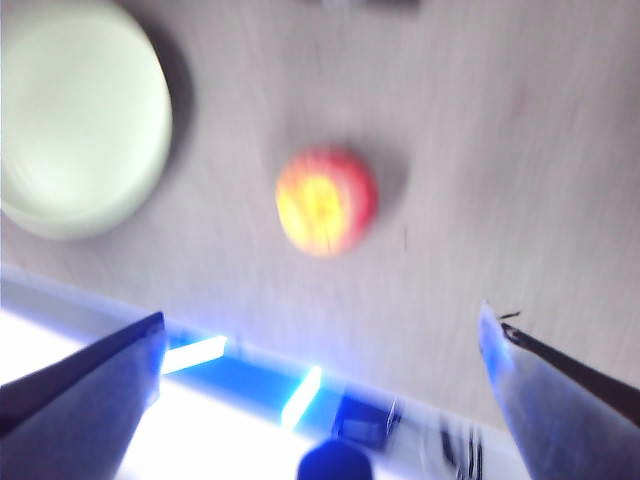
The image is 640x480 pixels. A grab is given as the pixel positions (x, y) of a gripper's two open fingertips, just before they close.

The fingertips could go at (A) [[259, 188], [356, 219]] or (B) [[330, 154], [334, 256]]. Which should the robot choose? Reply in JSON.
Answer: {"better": "B", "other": "finger_hits_object"}

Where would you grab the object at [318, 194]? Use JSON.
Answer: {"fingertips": [[311, 259], [356, 150]]}

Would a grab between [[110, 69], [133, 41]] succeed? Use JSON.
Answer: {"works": false, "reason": "misses"}

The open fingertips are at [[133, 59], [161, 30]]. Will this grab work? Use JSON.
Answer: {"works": true}

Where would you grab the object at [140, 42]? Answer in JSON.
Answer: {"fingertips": [[134, 57], [159, 30]]}

